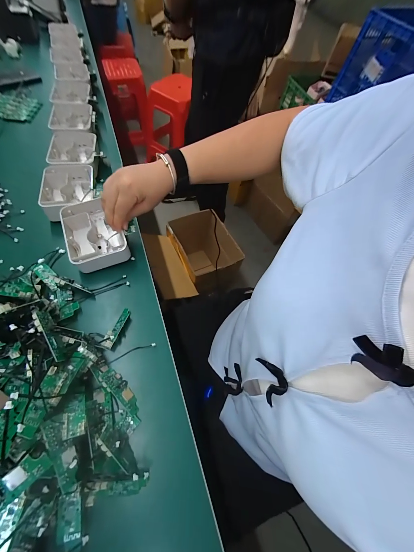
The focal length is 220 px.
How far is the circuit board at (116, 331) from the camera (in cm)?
34.6
